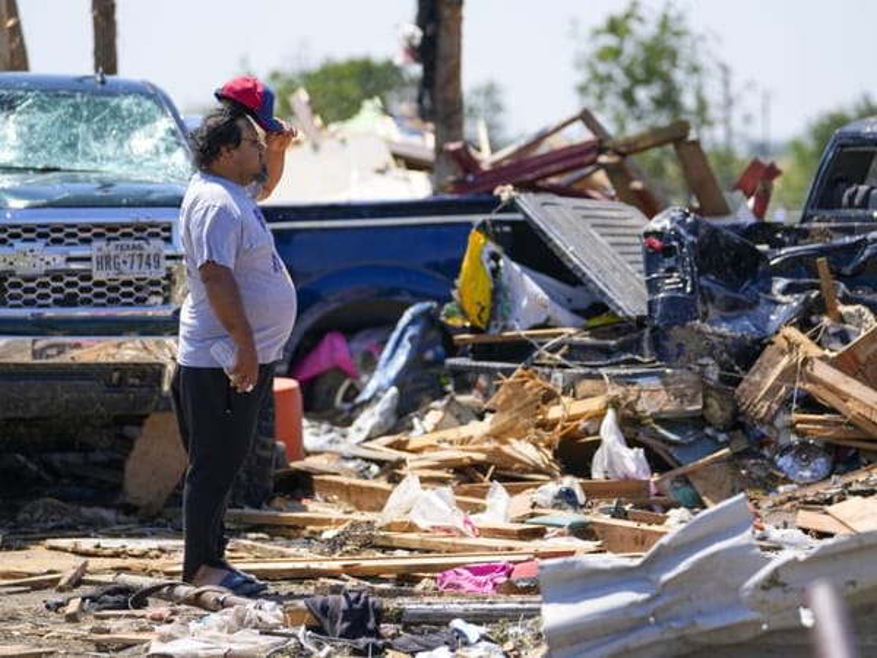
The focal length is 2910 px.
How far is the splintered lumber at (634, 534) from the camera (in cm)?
1297.8
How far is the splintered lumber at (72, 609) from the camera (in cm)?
1126.8
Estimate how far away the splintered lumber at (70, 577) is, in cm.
1244.8
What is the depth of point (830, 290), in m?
16.59
